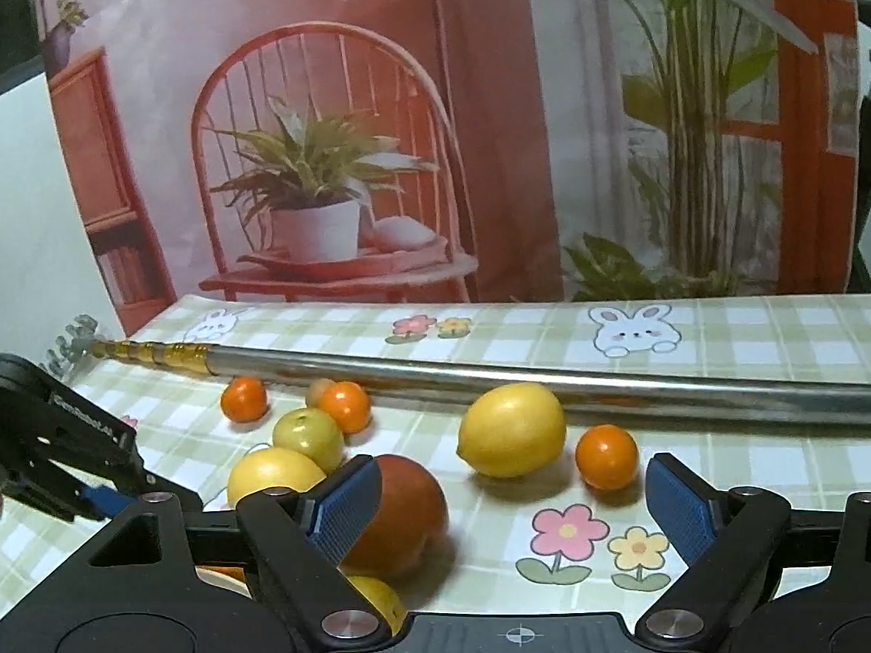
The small orange seen at <606, 451> is roughly 35 millimeters across.
distance from the yellow fruit seen at <274, 465> to the small orange seen at <606, 451> is roughly 186 millimeters
The lemon seen at <512, 431> measures 61 millimeters across.
Between the apple seen at <307, 431> and the lemon seen at <512, 431>, the distance is 131 millimeters.
Of the apple seen at <307, 431> and the yellow fruit seen at <274, 465>, the one sitting further away is the apple.
